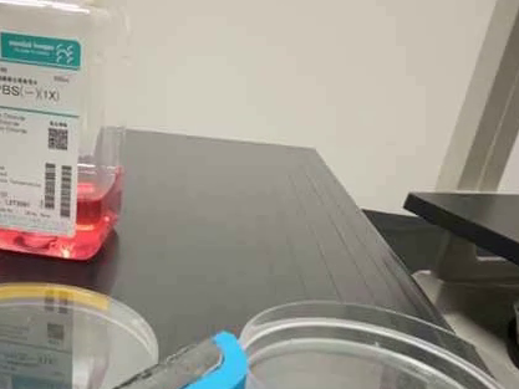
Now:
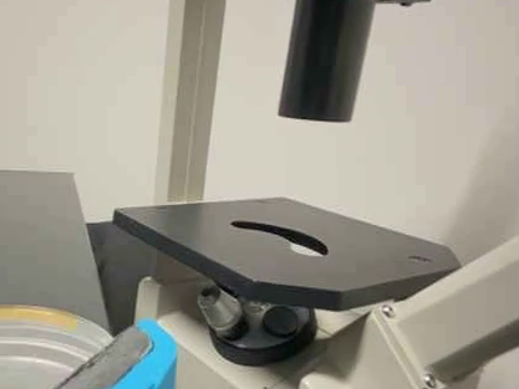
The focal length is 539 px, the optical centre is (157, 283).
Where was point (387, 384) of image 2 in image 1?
out of view
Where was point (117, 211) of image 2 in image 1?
[413, 195]
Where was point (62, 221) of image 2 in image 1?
[333, 201]
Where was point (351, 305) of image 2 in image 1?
out of view
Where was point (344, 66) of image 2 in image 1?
out of view
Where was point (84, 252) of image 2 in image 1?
[373, 237]
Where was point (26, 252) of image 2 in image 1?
[313, 231]
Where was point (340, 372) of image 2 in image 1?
out of view
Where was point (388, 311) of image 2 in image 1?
out of view
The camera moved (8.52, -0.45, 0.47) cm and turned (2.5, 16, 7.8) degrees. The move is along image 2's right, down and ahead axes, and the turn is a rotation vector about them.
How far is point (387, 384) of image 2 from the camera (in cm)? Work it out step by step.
Same point in image 1: out of view, so can't triangulate
Depth ≈ 28.8 cm
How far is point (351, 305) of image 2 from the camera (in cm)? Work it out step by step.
Same point in image 1: out of view, so can't triangulate
Depth ≈ 28.3 cm
